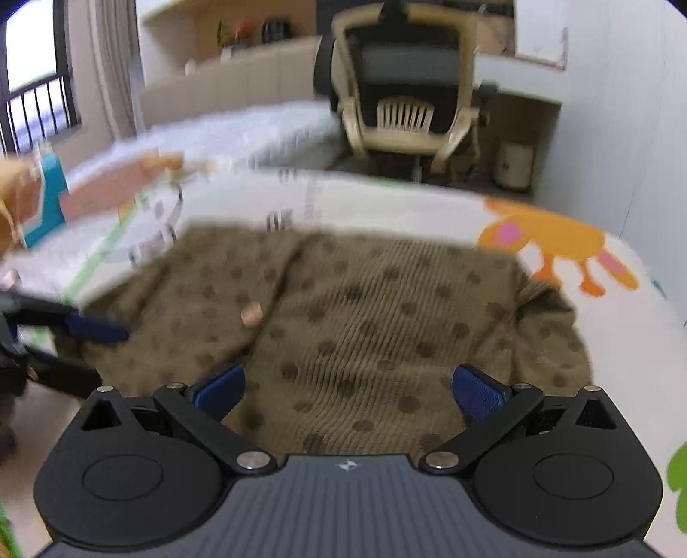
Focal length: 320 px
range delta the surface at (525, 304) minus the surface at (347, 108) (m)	-0.82
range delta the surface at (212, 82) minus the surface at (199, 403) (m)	1.22
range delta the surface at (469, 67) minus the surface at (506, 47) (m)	-0.42
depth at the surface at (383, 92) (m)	0.94
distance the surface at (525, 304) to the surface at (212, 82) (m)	1.78
